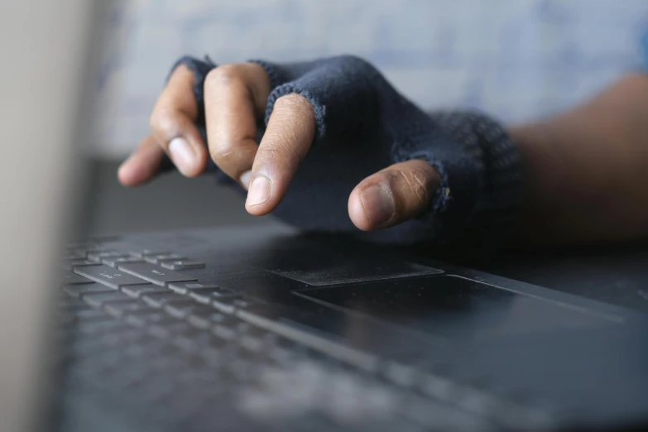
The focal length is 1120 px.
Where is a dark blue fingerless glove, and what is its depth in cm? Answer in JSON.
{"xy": [382, 143], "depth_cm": 48.1}
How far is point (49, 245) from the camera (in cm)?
24.6
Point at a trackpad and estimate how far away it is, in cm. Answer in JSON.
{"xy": [453, 308], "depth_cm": 34.4}
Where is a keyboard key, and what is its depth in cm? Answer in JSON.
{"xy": [155, 273], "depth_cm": 38.0}
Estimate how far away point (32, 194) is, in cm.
24.2
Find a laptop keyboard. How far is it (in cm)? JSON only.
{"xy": [237, 360], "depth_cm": 28.8}
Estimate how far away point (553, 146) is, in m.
0.626
